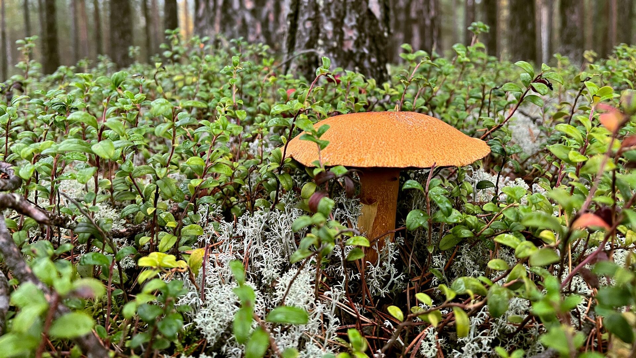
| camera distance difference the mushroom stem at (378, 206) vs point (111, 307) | 0.039 metres |
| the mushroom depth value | 0.214 metres |
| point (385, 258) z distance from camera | 0.263 metres |
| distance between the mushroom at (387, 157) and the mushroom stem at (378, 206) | 0.055 metres |
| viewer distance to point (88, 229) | 0.208 metres |
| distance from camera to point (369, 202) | 0.258 metres |
